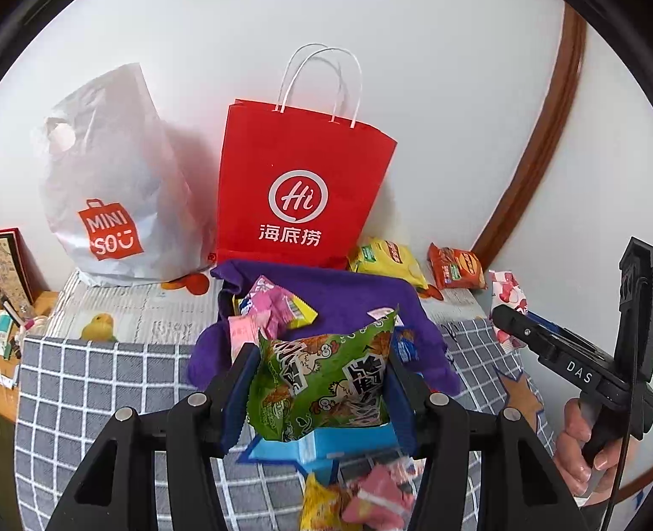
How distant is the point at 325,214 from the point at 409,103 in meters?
0.26

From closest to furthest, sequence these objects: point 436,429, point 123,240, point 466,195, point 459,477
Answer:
point 459,477 → point 436,429 → point 123,240 → point 466,195

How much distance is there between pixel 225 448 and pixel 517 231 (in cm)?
77.9

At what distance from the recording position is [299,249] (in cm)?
41.2

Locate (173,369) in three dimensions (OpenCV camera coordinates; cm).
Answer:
(-17.9, 12.0, 24.9)

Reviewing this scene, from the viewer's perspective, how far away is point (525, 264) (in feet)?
1.81

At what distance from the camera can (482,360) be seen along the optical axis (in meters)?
0.41

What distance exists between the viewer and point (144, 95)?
194 millimetres

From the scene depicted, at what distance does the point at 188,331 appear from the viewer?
0.999 ft

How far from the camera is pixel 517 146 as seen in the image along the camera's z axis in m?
0.48

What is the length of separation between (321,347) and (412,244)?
1.874 feet

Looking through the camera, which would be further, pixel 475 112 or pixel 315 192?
pixel 475 112

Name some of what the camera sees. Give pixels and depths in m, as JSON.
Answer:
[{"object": "purple cloth bag", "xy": [343, 302], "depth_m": 0.433}, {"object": "red paper bag", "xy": [301, 187], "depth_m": 0.346}, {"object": "white plastic bag", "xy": [106, 200], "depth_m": 0.222}, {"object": "green snack packet", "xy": [322, 382], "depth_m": 0.090}]

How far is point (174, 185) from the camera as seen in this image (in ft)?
0.95

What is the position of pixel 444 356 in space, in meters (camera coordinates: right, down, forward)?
(0.182, 0.136, 0.354)

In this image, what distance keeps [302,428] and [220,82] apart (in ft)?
1.39

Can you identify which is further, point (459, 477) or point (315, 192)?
point (315, 192)

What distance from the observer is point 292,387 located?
0.09 m
